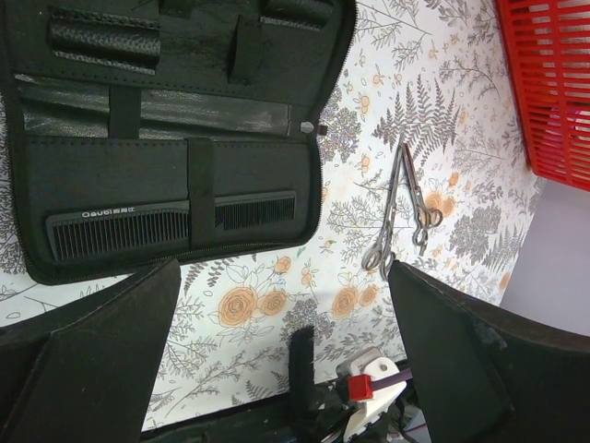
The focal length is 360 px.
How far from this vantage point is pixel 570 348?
0.061 metres

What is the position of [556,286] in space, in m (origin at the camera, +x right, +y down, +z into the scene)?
(0.521, 0.120, 0.693)

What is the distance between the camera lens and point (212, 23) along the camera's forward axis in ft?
0.716

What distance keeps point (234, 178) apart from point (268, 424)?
296mm

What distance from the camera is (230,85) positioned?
247mm

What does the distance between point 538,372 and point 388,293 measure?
1.390 ft

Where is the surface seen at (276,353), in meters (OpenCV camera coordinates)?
(-0.012, 0.135, 0.379)

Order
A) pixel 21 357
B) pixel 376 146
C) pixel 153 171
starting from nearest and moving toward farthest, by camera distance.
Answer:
pixel 21 357 < pixel 153 171 < pixel 376 146

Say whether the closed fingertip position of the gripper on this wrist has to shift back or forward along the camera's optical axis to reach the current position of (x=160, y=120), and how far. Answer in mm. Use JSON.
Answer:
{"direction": "forward", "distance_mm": 85}

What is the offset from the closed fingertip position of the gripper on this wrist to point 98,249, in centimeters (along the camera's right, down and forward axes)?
(-12.0, -0.2, 8.1)

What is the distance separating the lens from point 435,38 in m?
0.380

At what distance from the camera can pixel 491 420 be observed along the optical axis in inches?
3.02

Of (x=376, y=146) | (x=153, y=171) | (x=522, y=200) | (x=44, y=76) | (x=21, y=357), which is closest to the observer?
(x=21, y=357)

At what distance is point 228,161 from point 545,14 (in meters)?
0.391

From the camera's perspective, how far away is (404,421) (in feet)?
2.046

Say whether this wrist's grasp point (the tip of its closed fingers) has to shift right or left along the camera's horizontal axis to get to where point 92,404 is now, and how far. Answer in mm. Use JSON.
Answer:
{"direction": "left", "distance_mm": 45}

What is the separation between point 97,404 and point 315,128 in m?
0.263

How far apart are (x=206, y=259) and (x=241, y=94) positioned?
0.406 ft

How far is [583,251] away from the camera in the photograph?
66.4 centimetres

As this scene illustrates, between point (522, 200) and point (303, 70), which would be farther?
point (522, 200)

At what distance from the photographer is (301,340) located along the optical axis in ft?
1.284

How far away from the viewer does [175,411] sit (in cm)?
32.3

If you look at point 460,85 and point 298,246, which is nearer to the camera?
point 298,246

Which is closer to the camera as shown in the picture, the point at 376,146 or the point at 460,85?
the point at 376,146

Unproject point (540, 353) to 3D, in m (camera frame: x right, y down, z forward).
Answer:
(0.044, 0.022, 0.062)

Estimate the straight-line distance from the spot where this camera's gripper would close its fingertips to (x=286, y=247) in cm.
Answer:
17.0

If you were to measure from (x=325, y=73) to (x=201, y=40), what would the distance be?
0.339 ft
